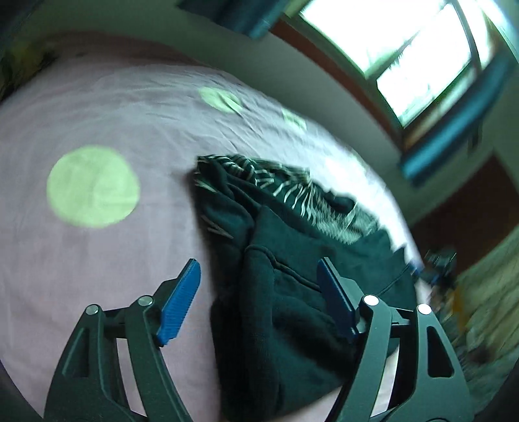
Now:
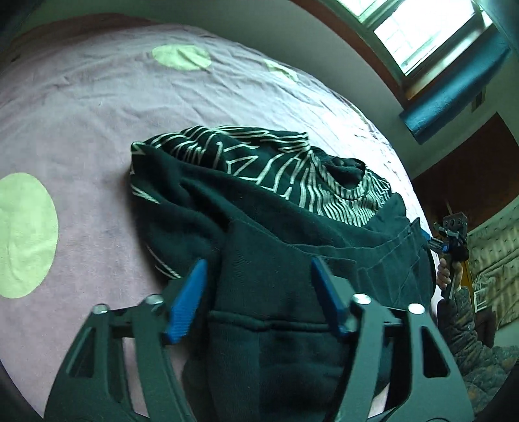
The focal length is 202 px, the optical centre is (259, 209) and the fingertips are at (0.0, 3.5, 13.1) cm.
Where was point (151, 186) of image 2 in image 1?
[209, 183]
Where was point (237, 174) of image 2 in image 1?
[262, 188]
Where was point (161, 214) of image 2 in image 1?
[214, 199]
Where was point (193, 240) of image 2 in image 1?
[234, 218]
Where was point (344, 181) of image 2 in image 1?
[337, 209]
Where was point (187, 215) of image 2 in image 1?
[233, 203]
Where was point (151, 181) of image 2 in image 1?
[209, 180]
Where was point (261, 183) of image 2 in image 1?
[275, 197]
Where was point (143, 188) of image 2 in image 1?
[205, 182]
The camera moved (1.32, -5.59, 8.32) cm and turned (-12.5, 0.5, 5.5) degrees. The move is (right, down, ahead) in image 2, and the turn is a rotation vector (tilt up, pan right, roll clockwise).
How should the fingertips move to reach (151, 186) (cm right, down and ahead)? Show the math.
Same point in image 1: (209, 183)
Lens distortion: too large to triangulate
Depth ≈ 13.0 cm
Right of the camera ≈ -7.8 cm
Down from the camera ≈ -1.6 cm
From the fingertips = (right, down, depth) - fingertips = (-7.8, -1.6, 13.0) - (0.0, 3.5, 13.1) = (-7.8, -5.1, -0.1) cm
Between the fingers? no
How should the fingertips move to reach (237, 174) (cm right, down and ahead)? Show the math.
Same point in image 1: (262, 188)
Lens distortion: small
Corrected for the turn = (262, 188) rotated by (12.5, -0.5, -5.5) degrees = (256, 142)
Shift in y = 142 - 174 = -32 px
Pixels from centre = 142 - 209 = -67 px
Depth = (focal length · move down - pixels from centre · move ahead) / shift = (202 · (-5.59) - (-67) · 8.32) / (-32) = (-1129.18 - (-557.44)) / (-32) = -571.74 / (-32) = 17.9 cm
Right of the camera = (x - centre x) · depth / focal length = (237 - 259) · 17.9 / 202 = -1.9 cm
Down from the camera = (y - centre y) · depth / focal length = (174 - 209) · 17.9 / 202 = -3.1 cm
From the fingertips = (right, down, depth) - fingertips = (-1.9, -3.1, 17.9) - (0.0, 3.5, 13.1) = (-1.9, -6.6, 4.8) cm
Between the fingers? no
